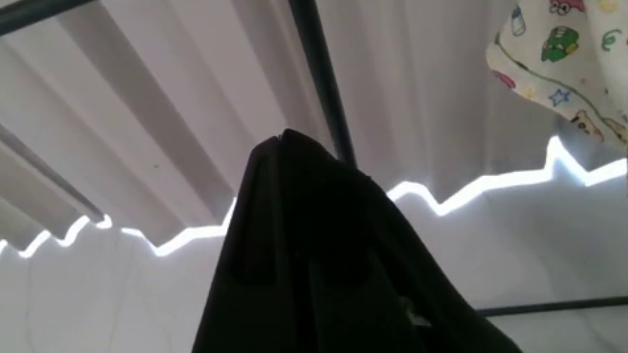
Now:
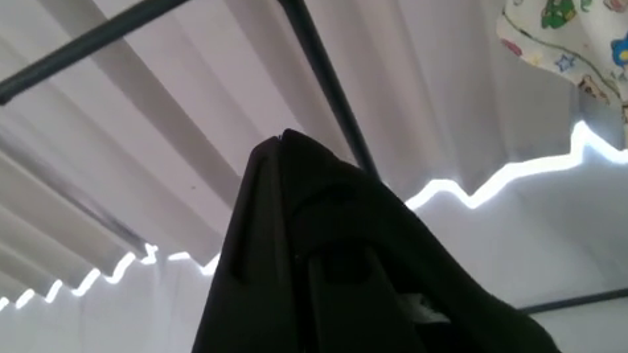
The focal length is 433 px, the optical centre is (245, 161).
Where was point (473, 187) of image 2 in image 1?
[445, 194]
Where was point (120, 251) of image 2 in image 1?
[75, 214]
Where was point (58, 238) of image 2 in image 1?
[8, 196]
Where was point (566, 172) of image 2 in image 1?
[536, 187]
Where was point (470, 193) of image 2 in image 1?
[440, 200]
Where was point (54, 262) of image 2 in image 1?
[1, 221]
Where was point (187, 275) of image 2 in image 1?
[140, 251]
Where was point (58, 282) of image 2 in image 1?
[3, 241]
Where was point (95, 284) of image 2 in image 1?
[44, 246]
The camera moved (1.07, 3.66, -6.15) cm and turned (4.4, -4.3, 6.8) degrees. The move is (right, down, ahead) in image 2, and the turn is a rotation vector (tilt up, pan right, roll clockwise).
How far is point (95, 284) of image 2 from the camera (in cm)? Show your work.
In image 1: (44, 246)
Lens distortion: small
Without the rotation = (44, 246) rotated by (-4.4, 4.3, -6.8) degrees = (92, 299)
Disparity in y = 299 - 284 = 15 px
Pixels from centre = 299 - 161 = 138 px
Depth = (focal length * move down - pixels from centre * move ahead) / disparity = (433 * 3.66 - 138 * (-6.15)) / 15 = (1584.78 - (-848.7)) / 15 = 2433.48 / 15 = 162.2 cm
